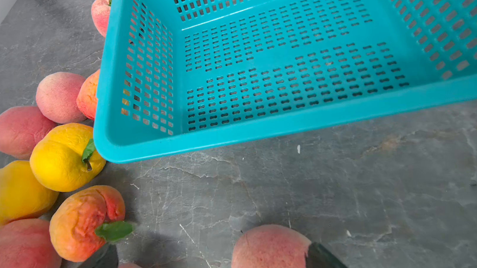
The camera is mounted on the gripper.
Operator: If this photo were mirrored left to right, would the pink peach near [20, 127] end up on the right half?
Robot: yes
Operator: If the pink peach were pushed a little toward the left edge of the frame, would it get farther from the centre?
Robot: yes
